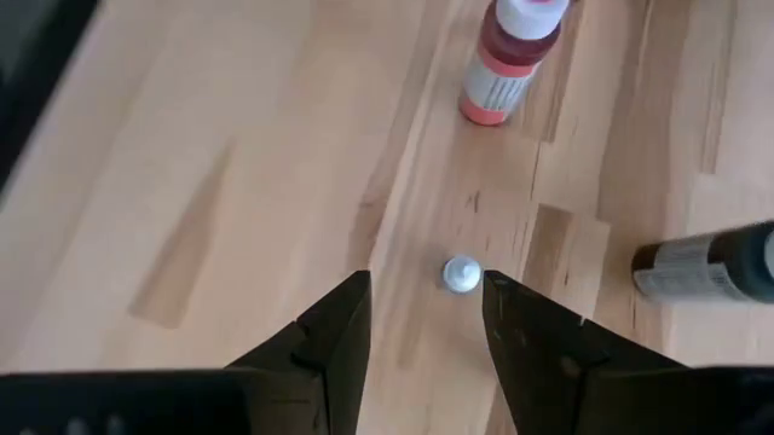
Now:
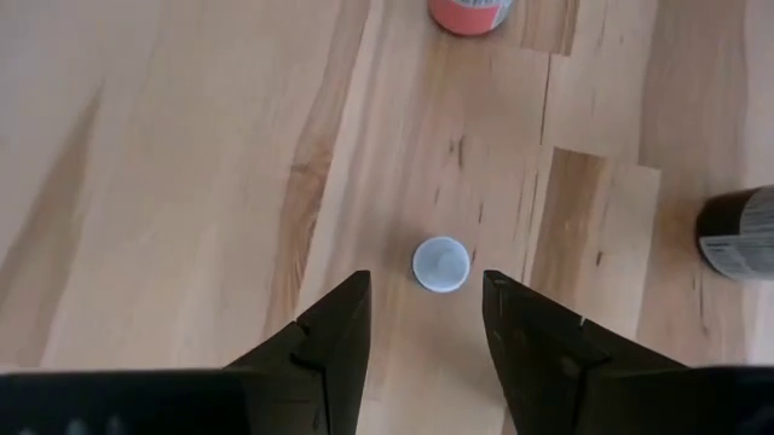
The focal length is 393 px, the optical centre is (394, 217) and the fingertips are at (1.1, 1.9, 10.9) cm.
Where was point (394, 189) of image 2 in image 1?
[430, 224]
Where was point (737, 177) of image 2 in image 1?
[660, 232]
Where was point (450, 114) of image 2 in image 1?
[471, 175]
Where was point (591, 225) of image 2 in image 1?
[562, 259]
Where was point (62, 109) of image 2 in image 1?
[205, 156]
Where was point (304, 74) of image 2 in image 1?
[372, 142]
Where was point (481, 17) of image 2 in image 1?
[495, 115]
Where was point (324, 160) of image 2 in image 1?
[383, 201]
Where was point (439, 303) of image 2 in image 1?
[457, 305]
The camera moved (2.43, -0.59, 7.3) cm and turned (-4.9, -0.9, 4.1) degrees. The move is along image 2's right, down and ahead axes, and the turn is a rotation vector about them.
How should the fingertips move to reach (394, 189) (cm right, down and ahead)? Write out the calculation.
Match in image 1: (430, 224)
Lens distortion: small
With the camera's turn undone = (430, 224) rotated by (4.9, 0.9, -4.1) degrees = (436, 188)
Shift in x = 436 − 394 = 42 px
Pixels from centre = 436 − 394 = 42 px
Depth = (focal length × move right − pixels from centre × move ahead) / shift = (393 × 2.43 − 42 × 7.3) / 42 = (954.99 − 306.6) / 42 = 648.39 / 42 = 15.4 cm
Right of the camera = (x − centre x) × depth / focal length = (394 − 394) × 15.4 / 393 = 0.0 cm
Down from the camera = (y − centre y) × depth / focal length = (189 − 217) × 15.4 / 393 = -1.1 cm
From the fingertips = (right, down, depth) − fingertips = (0.0, -1.1, 15.4) − (1.1, 1.9, 10.9) = (-1.1, -3.0, 4.5) cm
Between the fingers? no
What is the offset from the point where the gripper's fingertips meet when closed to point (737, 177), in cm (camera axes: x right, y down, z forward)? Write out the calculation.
Match in image 1: (660, 232)
Lens distortion: small
With the camera's turn undone = (660, 232) rotated by (4.9, 0.9, -4.1) degrees = (669, 179)
Shift in x = 669 − 737 = -68 px
Pixels from centre = 669 − 394 = 275 px
Depth = (focal length × move right − pixels from centre × move ahead) / shift = (393 × 2.43 − 275 × 7.3) / (-68) = (954.99 − 2007.5) / (-68) = -1052.51 / (-68) = 15.5 cm
Right of the camera ≈ 13.7 cm
Down from the camera ≈ -1.6 cm
From the fingertips = (right, down, depth) − fingertips = (13.7, -1.6, 15.5) − (1.1, 1.9, 10.9) = (12.6, -3.5, 4.6) cm
Between the fingers? no
